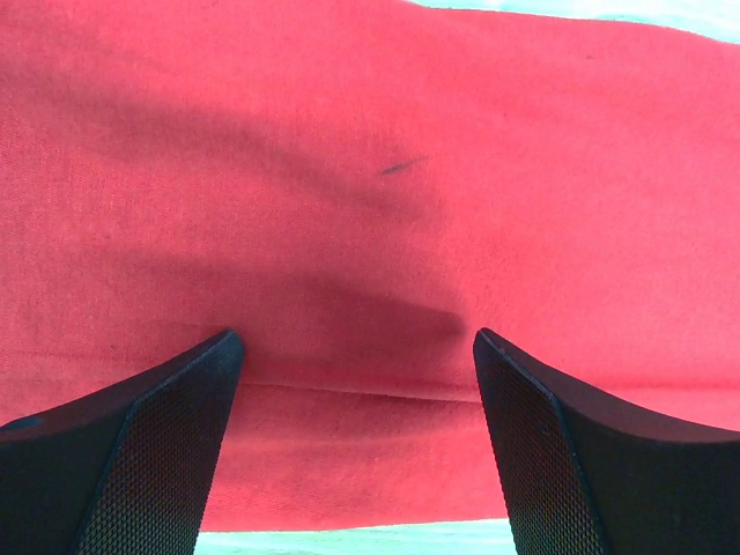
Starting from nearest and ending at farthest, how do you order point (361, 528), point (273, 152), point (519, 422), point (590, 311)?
point (519, 422) → point (273, 152) → point (590, 311) → point (361, 528)

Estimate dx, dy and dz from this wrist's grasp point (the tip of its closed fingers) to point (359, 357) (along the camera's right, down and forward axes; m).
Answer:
(0.002, 0.007, 0.006)

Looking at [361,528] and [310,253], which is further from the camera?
[361,528]

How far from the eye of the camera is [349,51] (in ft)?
0.43

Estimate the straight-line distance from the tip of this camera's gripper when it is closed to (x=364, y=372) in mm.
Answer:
15

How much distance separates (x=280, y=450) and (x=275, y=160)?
0.10 meters

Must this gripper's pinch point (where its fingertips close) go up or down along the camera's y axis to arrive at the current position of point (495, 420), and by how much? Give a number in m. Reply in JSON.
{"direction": "down", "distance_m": 0.020}

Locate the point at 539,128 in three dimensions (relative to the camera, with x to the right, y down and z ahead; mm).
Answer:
(54, -50, 146)

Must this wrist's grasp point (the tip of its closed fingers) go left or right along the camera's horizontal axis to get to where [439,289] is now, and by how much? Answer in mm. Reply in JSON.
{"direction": "right", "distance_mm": 29}

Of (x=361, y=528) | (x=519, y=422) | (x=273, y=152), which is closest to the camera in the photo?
(x=519, y=422)

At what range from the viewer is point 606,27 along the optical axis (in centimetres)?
14.0

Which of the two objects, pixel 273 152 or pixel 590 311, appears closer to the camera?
pixel 273 152

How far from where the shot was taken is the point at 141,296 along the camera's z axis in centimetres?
14.2

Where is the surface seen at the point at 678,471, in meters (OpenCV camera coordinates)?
(0.034, 0.021, 0.050)

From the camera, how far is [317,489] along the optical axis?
0.557ft

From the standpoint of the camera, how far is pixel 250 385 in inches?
6.10

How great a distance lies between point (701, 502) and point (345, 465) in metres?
0.13

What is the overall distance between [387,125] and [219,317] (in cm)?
8.1

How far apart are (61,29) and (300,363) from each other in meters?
0.12

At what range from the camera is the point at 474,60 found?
137 millimetres

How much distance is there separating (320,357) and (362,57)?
0.314 feet

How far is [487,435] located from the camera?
172 millimetres

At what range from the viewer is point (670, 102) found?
0.15m

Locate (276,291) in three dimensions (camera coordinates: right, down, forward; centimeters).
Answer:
(-3.1, 0.3, 14.4)

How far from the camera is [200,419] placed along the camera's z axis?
0.12 metres

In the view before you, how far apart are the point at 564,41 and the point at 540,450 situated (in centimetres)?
12.2

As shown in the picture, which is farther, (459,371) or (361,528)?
(361,528)
